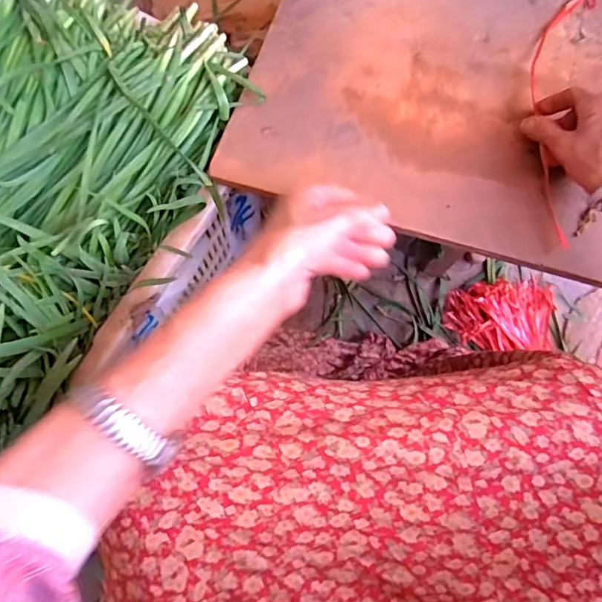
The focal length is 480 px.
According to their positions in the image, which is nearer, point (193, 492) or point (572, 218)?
point (193, 492)

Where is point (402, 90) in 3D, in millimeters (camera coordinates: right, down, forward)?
(105, -216, 478)

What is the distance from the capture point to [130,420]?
0.25 m

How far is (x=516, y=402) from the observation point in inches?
13.12

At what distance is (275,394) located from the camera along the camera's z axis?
0.34 meters

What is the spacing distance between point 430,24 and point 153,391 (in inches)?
19.06

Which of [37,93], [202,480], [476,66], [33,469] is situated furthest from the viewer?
[476,66]

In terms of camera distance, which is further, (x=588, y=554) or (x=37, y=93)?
(x=37, y=93)

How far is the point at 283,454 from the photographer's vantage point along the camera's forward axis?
30.7 centimetres

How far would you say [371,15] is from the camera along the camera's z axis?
51.0cm

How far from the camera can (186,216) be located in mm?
468

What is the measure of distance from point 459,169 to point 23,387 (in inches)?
16.25

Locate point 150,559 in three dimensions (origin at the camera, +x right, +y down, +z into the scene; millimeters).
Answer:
(-91, 158, 311)

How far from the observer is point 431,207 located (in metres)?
0.44

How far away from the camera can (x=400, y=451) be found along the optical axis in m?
0.31

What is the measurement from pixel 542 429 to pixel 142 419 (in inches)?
9.76

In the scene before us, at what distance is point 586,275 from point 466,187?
13.2 cm

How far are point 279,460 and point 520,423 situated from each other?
0.16 m

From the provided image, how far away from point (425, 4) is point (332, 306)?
1.519 feet

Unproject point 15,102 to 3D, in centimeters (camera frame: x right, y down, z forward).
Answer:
(-24.6, -17.3, 42.0)

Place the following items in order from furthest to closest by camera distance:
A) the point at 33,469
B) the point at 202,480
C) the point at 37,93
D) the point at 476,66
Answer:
the point at 476,66 > the point at 37,93 > the point at 202,480 > the point at 33,469

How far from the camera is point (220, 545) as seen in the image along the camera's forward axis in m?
0.31

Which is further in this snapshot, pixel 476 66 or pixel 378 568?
pixel 476 66
